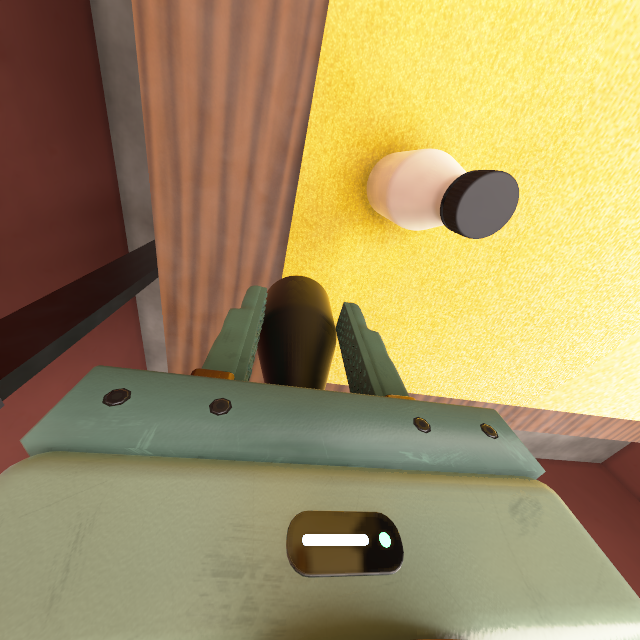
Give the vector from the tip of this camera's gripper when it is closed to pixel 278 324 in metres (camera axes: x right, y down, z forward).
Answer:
(-0.013, 0.009, -0.014)

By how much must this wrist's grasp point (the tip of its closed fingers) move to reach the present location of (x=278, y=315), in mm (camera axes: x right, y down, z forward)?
(-14, 4, -10)

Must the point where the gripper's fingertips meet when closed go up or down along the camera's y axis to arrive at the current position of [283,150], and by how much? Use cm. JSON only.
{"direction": "up", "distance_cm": 16.5}

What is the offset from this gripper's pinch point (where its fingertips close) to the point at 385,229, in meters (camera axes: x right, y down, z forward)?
(0.087, -0.099, 0.141)

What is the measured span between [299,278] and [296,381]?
89mm

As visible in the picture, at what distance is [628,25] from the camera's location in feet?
0.708

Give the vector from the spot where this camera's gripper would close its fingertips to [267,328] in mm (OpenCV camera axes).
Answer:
(-20, 12, -11)

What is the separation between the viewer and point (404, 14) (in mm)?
203

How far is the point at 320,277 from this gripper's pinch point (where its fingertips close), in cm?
17.4

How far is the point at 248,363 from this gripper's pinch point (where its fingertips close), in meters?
0.069

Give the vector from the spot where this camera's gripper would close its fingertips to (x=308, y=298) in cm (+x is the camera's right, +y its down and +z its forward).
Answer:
(0.3, -0.7, 0.5)

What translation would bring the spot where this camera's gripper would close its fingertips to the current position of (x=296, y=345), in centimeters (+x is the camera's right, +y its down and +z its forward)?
(-0.2, 2.0, -2.5)

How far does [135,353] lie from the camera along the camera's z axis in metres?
1.161

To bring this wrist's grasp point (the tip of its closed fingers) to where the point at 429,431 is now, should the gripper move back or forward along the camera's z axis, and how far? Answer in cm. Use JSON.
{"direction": "back", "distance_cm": 8.8}

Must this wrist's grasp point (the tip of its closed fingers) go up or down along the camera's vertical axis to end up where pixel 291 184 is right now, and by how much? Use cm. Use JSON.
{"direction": "up", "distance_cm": 13.9}

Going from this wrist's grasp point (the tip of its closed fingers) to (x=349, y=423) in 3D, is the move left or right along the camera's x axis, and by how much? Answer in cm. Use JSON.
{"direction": "right", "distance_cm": 1.7}

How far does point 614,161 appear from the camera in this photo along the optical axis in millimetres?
271

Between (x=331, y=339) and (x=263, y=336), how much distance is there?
1.54 inches

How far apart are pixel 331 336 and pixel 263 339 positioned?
39 mm

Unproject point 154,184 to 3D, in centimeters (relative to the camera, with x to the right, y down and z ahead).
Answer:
(-17.3, -14.1, 26.0)
